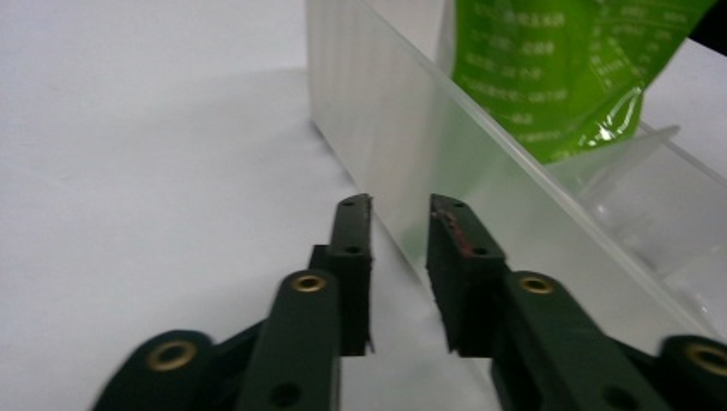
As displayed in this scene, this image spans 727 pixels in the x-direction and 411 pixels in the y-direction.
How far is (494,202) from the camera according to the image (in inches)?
3.66

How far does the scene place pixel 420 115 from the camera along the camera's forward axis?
0.125 metres

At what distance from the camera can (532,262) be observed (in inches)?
3.52

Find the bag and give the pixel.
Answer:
(551, 77)

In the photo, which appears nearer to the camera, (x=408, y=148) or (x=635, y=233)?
(x=408, y=148)

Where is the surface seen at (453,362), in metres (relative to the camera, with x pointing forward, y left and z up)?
(0.147, -0.036, -0.063)

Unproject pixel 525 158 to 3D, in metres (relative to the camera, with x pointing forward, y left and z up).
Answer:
(0.093, -0.041, 0.012)

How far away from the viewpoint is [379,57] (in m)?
0.136

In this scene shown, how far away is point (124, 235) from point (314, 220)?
8.3 cm

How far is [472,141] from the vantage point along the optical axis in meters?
0.107

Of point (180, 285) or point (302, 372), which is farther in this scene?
point (180, 285)

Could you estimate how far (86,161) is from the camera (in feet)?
0.600

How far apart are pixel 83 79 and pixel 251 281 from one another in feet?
0.576

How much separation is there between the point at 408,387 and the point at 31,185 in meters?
0.189

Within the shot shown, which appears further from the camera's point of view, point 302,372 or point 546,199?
point 546,199

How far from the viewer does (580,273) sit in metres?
0.074

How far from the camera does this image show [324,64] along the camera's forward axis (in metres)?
0.182

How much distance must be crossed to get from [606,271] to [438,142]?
0.213 ft
